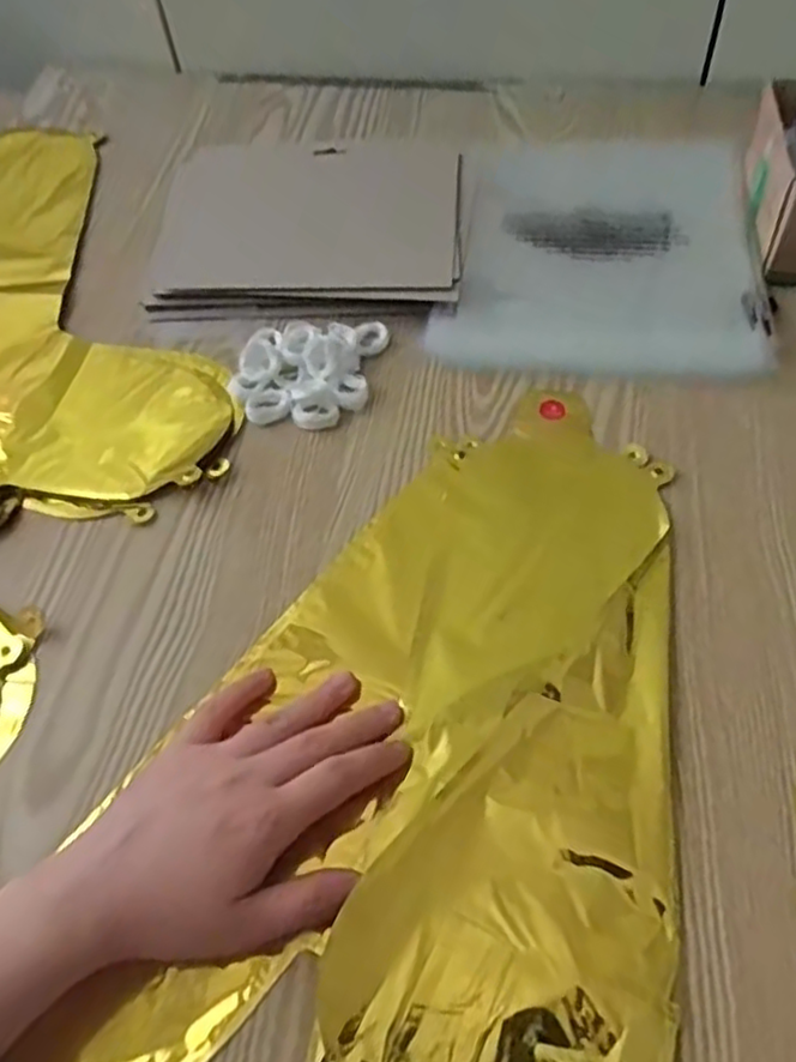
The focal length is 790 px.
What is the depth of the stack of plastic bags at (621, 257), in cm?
55.3
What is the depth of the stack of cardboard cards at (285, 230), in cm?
58.3
